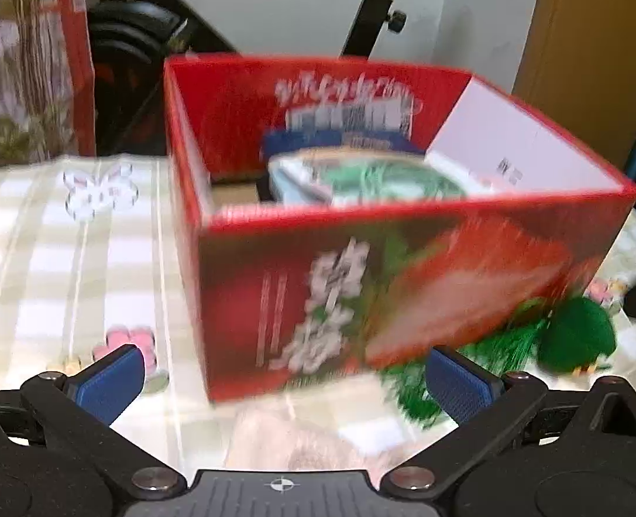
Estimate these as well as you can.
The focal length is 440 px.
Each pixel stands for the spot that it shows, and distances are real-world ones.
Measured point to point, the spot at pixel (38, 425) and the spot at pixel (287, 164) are 10 in apart.
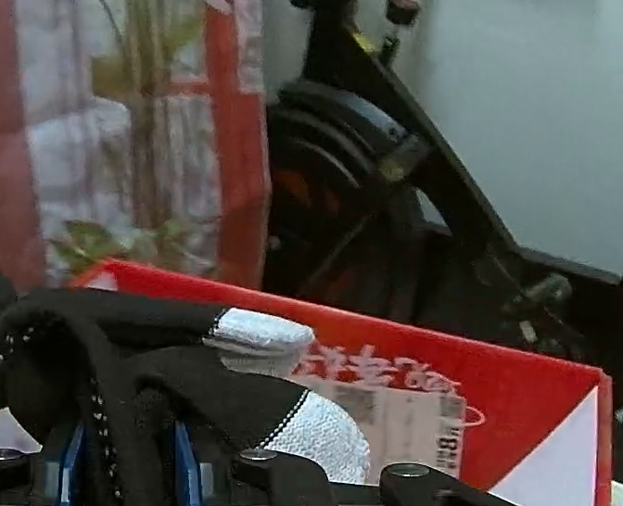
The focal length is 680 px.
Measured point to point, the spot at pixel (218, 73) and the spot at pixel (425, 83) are 19 in apart.
